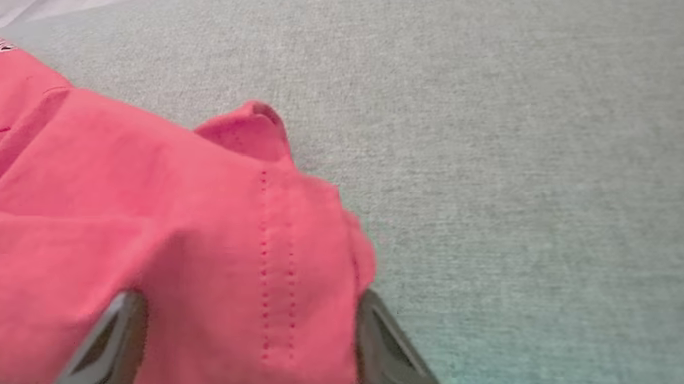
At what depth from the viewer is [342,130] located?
0.582ft

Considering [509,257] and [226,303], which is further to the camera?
[509,257]

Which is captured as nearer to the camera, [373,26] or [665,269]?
[665,269]

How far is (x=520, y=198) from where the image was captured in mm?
148

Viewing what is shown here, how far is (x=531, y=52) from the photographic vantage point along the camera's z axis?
0.20 m

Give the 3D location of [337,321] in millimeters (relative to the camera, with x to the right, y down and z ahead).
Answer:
(-1, 26, 97)

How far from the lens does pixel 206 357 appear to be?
9.6cm

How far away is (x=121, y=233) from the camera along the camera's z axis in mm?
108

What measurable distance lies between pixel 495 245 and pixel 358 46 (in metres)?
0.12

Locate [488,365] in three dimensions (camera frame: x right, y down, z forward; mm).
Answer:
(32, 39, 113)

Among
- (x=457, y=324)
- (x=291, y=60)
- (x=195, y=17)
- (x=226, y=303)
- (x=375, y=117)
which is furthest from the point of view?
(x=195, y=17)

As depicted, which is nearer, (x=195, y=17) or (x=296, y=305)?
(x=296, y=305)

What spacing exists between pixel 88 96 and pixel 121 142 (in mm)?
37

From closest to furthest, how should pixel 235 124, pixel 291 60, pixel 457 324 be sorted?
pixel 457 324 < pixel 235 124 < pixel 291 60

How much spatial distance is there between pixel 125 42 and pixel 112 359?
9.08 inches

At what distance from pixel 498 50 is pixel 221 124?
11.3 cm

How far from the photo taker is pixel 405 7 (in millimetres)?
250

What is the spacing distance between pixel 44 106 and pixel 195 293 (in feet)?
0.41

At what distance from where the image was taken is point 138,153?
134mm

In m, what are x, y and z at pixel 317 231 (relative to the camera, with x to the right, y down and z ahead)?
(-0.005, 0.008, 0.106)

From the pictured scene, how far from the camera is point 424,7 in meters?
0.25

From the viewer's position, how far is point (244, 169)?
11.5 centimetres
